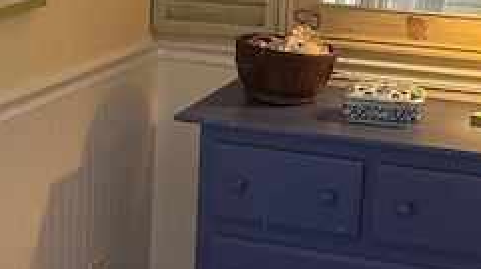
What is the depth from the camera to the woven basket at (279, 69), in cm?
284.8
